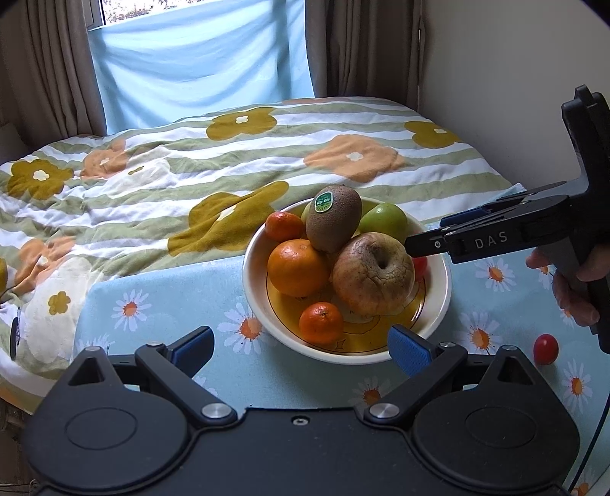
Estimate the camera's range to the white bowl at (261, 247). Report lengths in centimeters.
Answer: 28.1 centimeters
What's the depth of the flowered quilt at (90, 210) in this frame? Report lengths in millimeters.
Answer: 704 millimeters
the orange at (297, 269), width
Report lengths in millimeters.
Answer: 53 millimeters
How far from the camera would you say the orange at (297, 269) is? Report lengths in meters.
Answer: 0.240 meters
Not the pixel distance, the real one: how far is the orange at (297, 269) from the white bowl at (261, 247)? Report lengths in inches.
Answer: 2.3 inches
